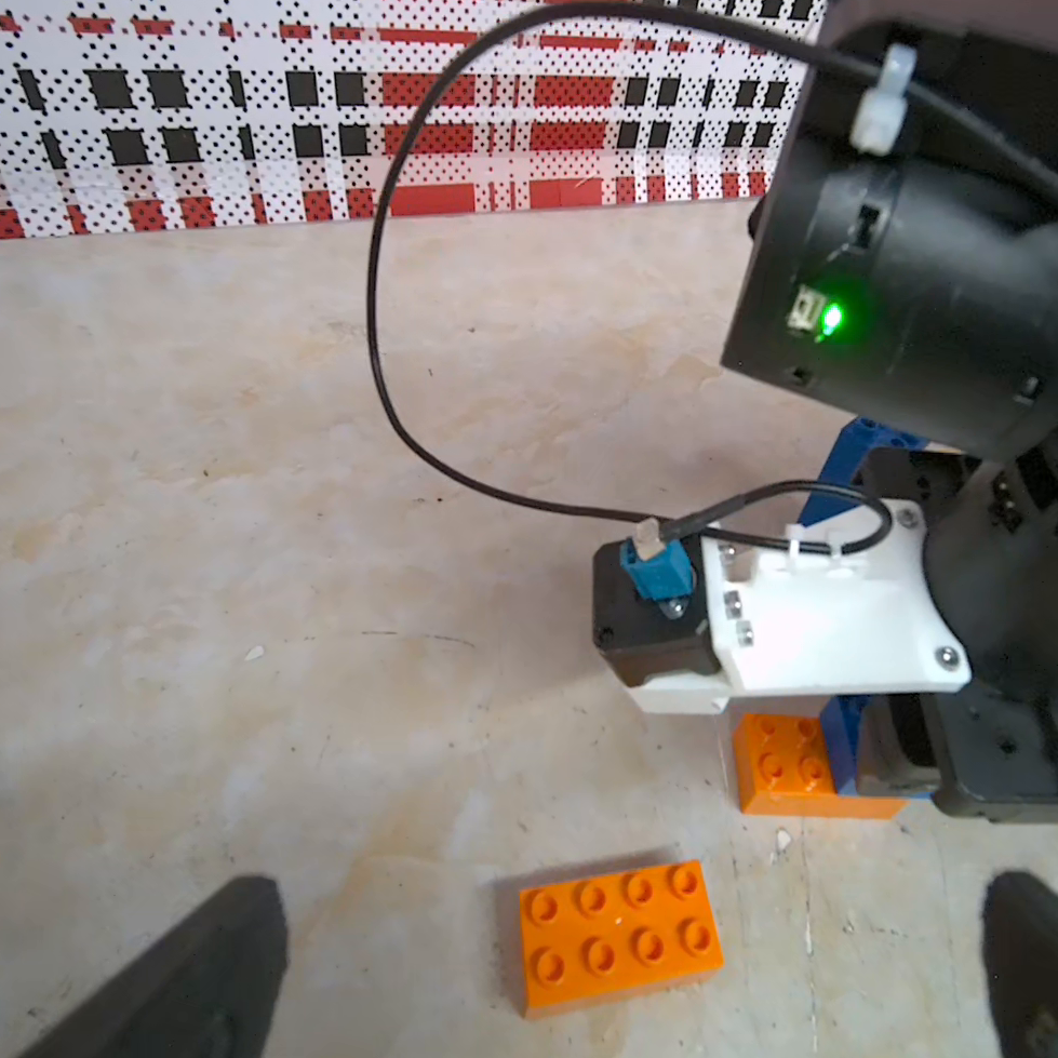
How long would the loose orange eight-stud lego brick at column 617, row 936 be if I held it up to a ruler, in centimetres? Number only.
6.3
